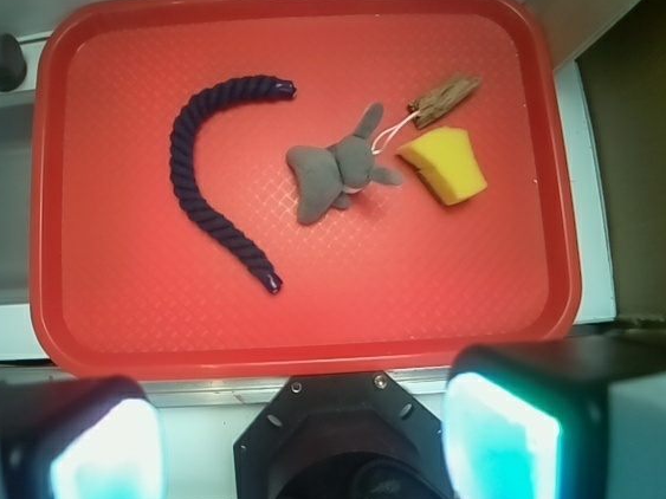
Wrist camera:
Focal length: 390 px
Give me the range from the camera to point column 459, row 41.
about 330 mm

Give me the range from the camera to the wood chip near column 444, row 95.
about 309 mm

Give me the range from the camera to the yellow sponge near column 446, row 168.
about 289 mm

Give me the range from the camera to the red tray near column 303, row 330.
about 289 mm

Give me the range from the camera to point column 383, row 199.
about 307 mm

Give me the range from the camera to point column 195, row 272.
about 290 mm

